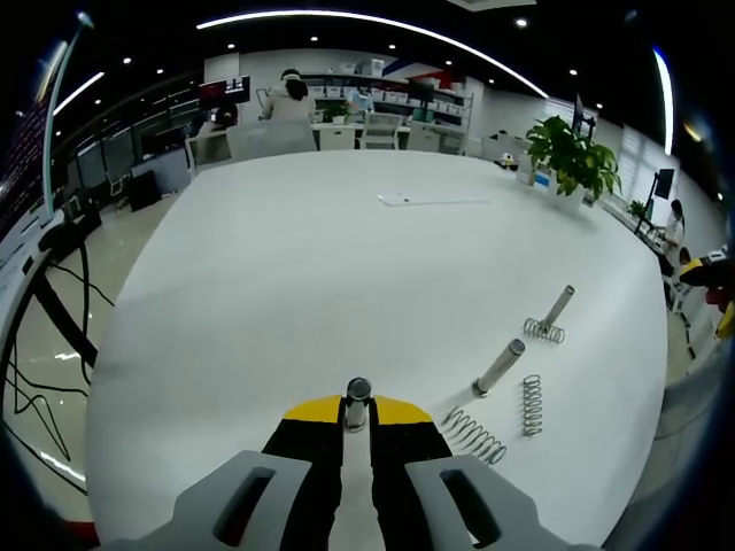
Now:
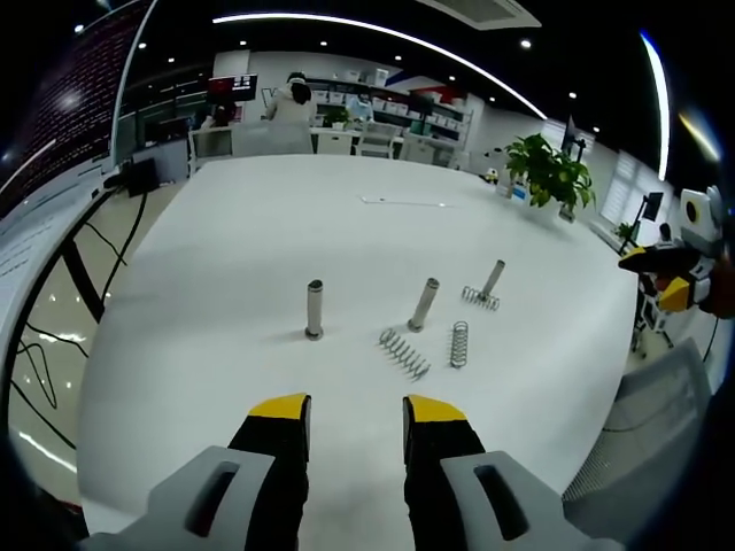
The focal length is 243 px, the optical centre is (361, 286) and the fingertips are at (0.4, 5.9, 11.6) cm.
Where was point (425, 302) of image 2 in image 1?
[501, 366]
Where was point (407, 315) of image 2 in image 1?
[468, 372]
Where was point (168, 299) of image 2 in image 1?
[156, 367]
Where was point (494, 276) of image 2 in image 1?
[559, 305]
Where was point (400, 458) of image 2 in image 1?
out of view
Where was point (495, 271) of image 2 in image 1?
[561, 300]
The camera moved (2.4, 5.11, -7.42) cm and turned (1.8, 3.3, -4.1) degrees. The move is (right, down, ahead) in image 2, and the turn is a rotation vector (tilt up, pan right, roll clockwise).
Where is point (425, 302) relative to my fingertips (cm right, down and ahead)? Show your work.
In image 1: (501, 366)
Lens distortion: too large to triangulate
Depth ~ 21.3 cm
Right of the camera = (x - centre x) * depth / focal length = (425 - 361) * 21.3 / 243 = 5.6 cm
Down from the camera = (y - centre y) * depth / focal length = (302 - 286) * 21.3 / 243 = 1.4 cm
Offset = (right, down, depth) - fingertips = (5.6, 1.4, 21.3) - (0.4, 5.9, 11.6) = (5.2, -4.5, 9.7) cm
If I closed now, would that point be between the fingertips? no
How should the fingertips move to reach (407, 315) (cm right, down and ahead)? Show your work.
In image 1: (468, 372)
Lens distortion: too large to triangulate
Depth ~ 25.2 cm
Right of the camera = (x - centre x) * depth / focal length = (407 - 361) * 25.2 / 243 = 4.8 cm
Down from the camera = (y - centre y) * depth / focal length = (315 - 286) * 25.2 / 243 = 3.0 cm
Offset = (right, down, depth) - fingertips = (4.8, 3.0, 25.2) - (0.4, 5.9, 11.6) = (4.4, -2.9, 13.6) cm
If I closed now, would that point be between the fingertips? no
